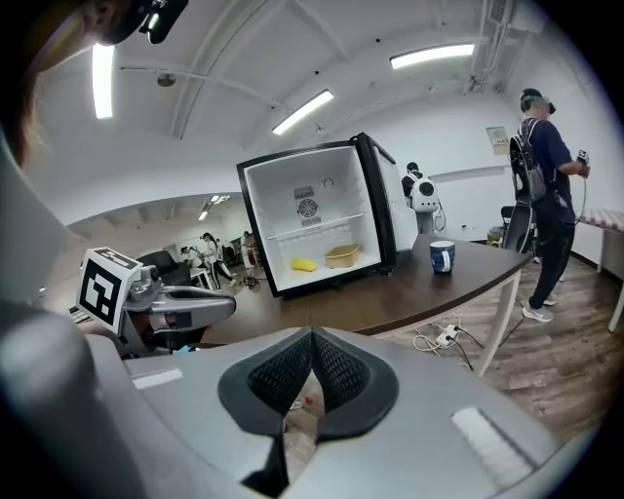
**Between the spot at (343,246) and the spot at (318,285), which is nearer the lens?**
The spot at (318,285)

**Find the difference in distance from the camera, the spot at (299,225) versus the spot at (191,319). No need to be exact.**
Around 55 centimetres

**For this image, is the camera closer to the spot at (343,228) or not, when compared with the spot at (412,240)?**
Nope

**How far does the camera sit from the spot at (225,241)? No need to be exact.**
Around 466 centimetres

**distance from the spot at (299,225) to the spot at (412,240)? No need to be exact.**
Around 49 centimetres

